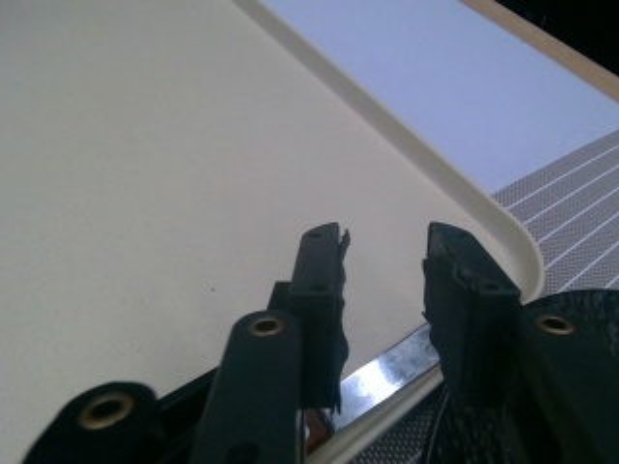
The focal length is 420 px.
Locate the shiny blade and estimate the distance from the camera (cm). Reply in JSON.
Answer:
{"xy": [387, 372], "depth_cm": 15.7}

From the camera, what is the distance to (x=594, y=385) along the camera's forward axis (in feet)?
0.17

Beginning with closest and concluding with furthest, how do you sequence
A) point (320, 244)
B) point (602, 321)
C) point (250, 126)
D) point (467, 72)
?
point (320, 244)
point (602, 321)
point (250, 126)
point (467, 72)

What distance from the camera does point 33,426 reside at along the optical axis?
5.55 inches

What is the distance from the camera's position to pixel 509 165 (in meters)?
0.25

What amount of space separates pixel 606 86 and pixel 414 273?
0.33 m

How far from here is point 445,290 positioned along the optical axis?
85 mm

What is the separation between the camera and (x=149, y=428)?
0.06 m

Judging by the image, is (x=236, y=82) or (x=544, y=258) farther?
(x=236, y=82)

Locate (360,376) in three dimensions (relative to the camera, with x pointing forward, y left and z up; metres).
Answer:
(0.155, -0.019, -0.053)

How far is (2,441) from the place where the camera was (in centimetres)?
13.8

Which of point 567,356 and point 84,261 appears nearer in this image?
point 567,356

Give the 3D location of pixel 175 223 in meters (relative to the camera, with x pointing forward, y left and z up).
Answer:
(0.195, 0.060, 0.004)

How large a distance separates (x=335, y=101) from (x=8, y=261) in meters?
0.19

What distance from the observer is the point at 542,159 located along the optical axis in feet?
0.85

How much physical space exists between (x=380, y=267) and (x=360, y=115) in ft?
0.36

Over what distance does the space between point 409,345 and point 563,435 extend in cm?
11.6

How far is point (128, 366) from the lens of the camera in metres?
0.15
